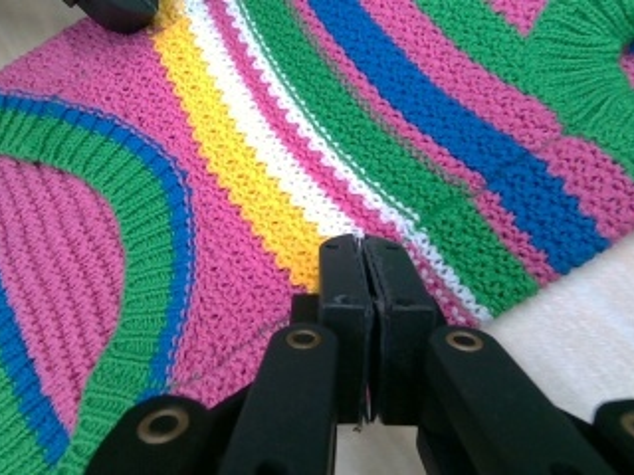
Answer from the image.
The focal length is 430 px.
What is the Euclidean distance between the spot at pixel 528,115 and the spot at pixel 244,42?
A: 1.0 centimeters B: 2.0 centimeters C: 4.1 centimeters D: 8.6 centimeters
=> D
How far apart are the spot at pixel 218,317 and the spot at pixel 583,133 in real space, point to point?
A: 9.1 centimeters B: 13.4 centimeters
=> A
How far into the scene is the spot at pixel 422,42, counting from the camera?
A: 17.4 centimeters B: 5.1 centimeters C: 7.7 centimeters D: 11.6 centimeters
=> D
The spot at pixel 244,42 or the spot at pixel 551,105: which one is farther away from the camera?
A: the spot at pixel 244,42 B: the spot at pixel 551,105
=> A
